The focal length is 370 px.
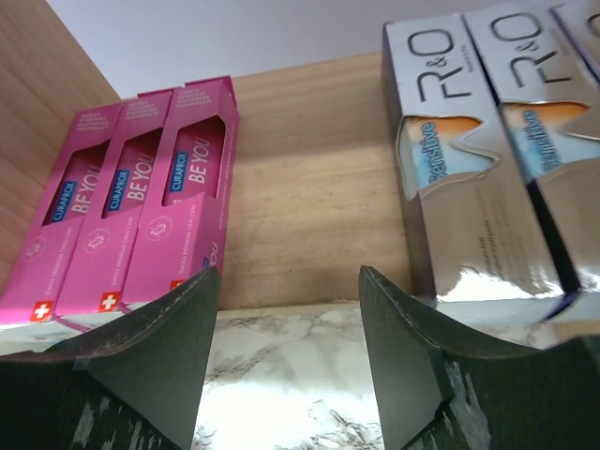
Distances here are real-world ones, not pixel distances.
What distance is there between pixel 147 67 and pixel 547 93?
0.462 metres

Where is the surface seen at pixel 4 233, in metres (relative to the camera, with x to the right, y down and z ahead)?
(-0.166, 0.004, 0.202)

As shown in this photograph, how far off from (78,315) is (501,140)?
0.225 meters

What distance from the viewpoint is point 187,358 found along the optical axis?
10.8 cm

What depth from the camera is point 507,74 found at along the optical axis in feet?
0.636

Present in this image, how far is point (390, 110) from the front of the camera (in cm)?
23.8

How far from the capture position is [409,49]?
218mm

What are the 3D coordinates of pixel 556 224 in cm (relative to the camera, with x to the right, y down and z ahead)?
(10.4, -0.1, 14.9)

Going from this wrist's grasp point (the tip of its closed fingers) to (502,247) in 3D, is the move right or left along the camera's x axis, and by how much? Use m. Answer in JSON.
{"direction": "right", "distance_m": 0.088}

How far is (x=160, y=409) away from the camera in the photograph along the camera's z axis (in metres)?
0.088

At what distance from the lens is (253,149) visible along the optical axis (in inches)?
10.21

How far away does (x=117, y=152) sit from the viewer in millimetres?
239

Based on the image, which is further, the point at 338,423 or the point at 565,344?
the point at 338,423

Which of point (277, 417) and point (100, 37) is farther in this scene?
point (100, 37)

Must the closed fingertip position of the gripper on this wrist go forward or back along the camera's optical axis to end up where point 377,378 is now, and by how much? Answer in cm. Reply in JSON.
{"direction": "back", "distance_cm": 3.5}

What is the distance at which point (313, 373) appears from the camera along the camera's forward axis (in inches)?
15.01

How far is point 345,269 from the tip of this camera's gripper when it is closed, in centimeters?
6.0

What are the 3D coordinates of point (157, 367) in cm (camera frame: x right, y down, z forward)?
(-3.4, 3.3, 8.6)

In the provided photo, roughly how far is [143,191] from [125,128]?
0.057 m

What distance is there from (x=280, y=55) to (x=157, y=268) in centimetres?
35.8

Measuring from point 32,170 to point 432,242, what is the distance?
0.777 ft

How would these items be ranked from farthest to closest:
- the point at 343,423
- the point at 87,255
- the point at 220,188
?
the point at 343,423 > the point at 220,188 > the point at 87,255

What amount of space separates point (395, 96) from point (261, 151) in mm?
97

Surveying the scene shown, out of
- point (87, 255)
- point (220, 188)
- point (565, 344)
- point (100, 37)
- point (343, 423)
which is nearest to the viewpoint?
point (565, 344)

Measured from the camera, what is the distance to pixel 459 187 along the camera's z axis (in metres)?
0.166

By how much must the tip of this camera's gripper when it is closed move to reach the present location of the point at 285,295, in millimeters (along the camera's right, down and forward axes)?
(-3, 18, 51)

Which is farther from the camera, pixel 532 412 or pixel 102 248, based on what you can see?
pixel 102 248
